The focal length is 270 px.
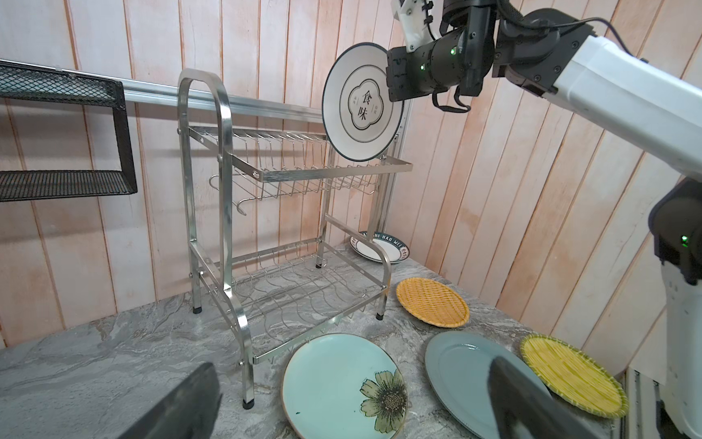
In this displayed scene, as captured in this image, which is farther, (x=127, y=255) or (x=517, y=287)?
(x=517, y=287)

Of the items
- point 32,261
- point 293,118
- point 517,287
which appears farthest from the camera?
point 517,287

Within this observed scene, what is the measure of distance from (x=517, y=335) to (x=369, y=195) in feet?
1.846

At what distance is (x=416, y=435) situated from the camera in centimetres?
39.7

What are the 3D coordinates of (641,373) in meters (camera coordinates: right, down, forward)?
(0.629, 0.310, 0.584)

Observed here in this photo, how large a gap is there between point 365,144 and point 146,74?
38.1cm

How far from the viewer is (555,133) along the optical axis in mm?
640

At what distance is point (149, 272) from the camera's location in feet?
1.791

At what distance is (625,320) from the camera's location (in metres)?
0.594

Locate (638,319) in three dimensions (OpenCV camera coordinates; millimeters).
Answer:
(619, 200, 580)

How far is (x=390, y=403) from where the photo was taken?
421 mm

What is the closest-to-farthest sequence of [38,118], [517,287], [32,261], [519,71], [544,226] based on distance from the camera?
[519,71] → [38,118] → [32,261] → [544,226] → [517,287]

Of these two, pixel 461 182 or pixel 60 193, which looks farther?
pixel 461 182

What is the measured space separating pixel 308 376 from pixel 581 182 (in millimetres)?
699

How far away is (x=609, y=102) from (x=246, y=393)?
53.5cm

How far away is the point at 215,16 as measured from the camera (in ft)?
1.611

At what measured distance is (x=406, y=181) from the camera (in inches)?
36.95

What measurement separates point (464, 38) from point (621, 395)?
65.1cm

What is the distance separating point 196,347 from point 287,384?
0.593 feet

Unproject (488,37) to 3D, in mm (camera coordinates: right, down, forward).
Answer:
(145, -179, 283)

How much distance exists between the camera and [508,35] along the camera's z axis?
0.273m

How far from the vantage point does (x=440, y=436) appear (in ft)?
1.316
